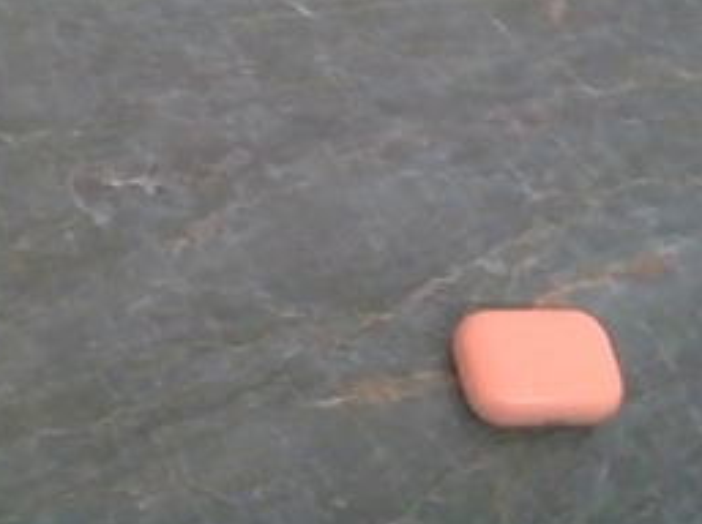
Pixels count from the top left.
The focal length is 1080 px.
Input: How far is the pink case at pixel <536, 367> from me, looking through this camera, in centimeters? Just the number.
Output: 38.6
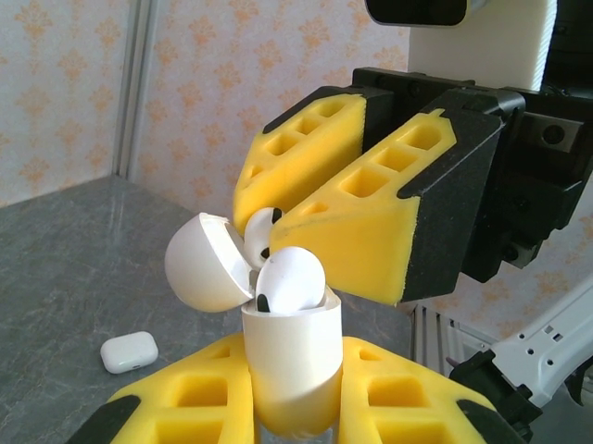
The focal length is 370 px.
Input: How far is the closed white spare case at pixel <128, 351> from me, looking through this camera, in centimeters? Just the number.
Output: 41.5
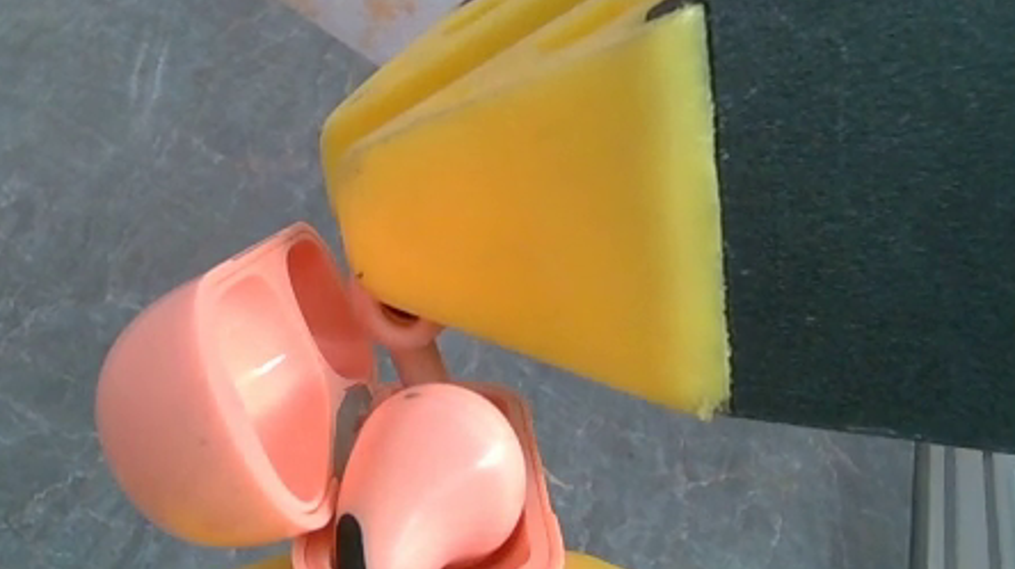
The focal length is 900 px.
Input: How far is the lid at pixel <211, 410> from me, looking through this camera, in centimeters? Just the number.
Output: 5.9
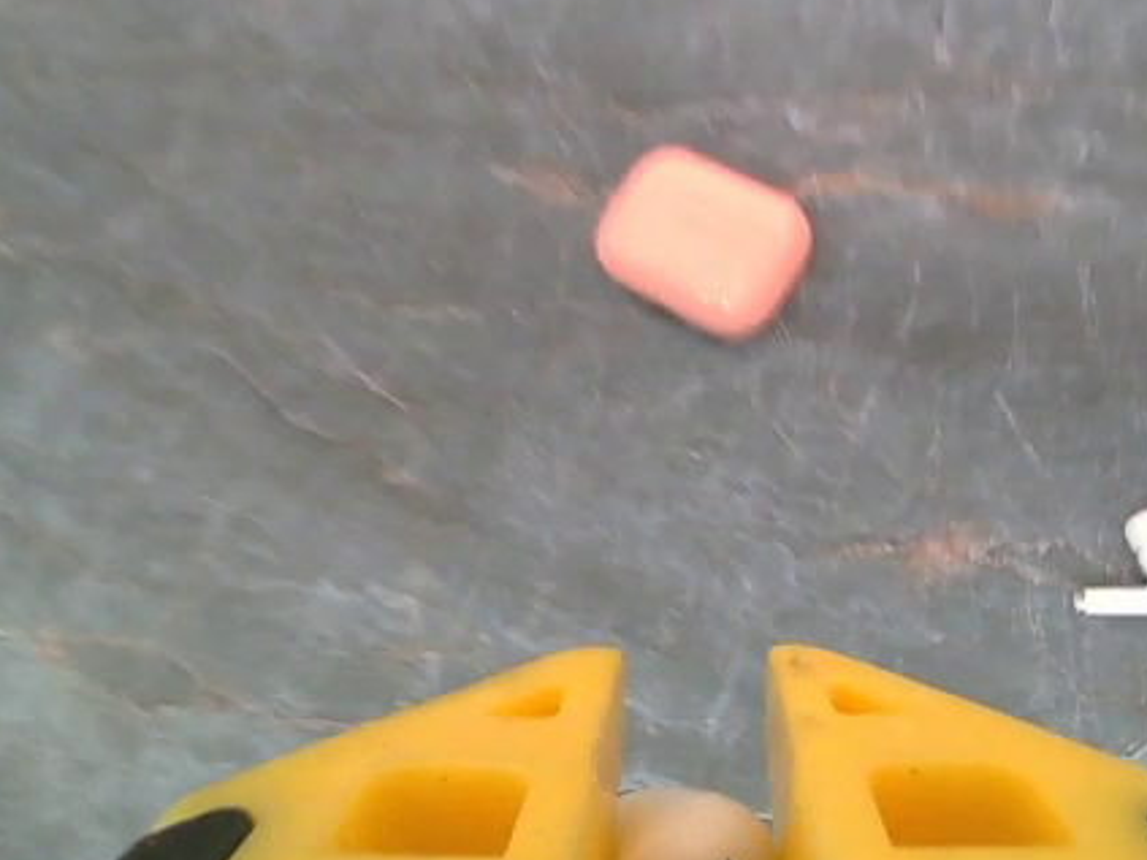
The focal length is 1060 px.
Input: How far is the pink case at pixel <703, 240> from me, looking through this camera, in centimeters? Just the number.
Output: 29.9
